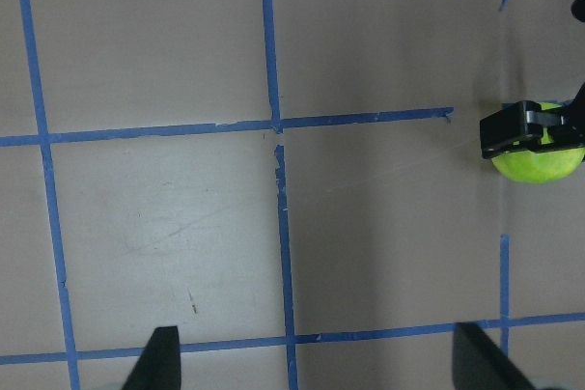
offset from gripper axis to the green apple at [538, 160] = Right by 8.8 inches / up by 1.6 inches.
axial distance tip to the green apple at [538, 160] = 10.2 inches.
